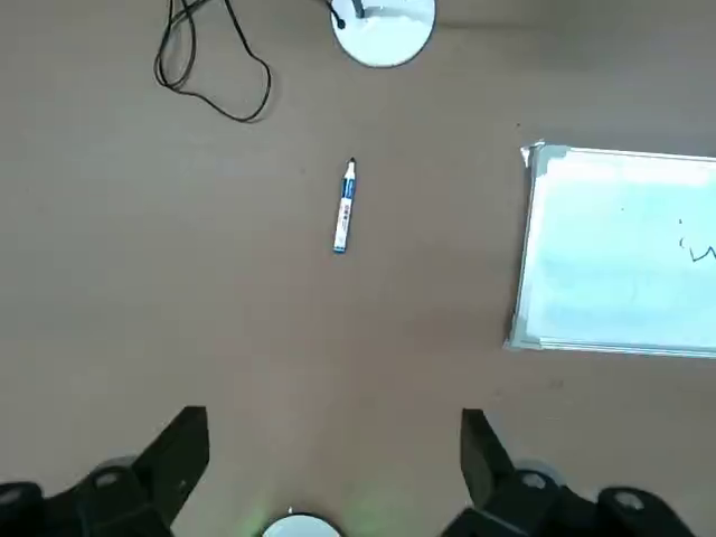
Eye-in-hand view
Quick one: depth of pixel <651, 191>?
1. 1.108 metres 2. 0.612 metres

2.

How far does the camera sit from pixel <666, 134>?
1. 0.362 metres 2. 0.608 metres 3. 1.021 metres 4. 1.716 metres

2.

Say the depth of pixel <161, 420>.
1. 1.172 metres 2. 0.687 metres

2.

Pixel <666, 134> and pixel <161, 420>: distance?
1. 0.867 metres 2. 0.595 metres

1.

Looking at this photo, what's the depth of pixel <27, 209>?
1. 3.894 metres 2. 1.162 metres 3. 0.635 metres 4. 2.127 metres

3.

